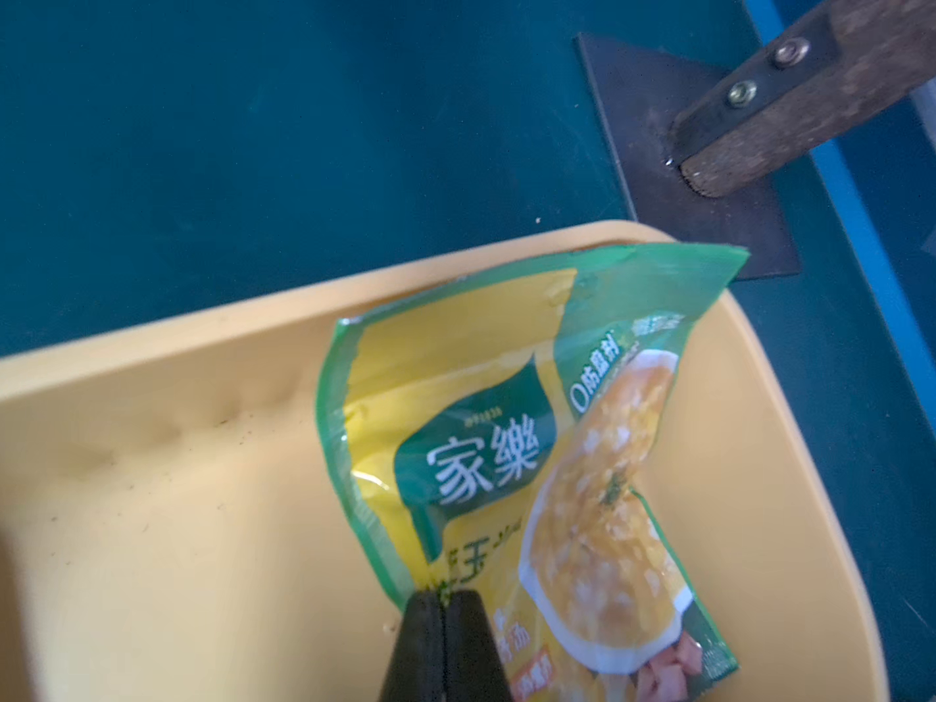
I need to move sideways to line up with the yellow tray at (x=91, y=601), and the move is 8 centimeters to the left.
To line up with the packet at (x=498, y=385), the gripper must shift right.
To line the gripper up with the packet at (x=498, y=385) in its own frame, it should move 2 centimeters to the right and 4 centimeters up.
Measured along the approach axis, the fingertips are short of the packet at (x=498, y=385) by 3 centimeters.
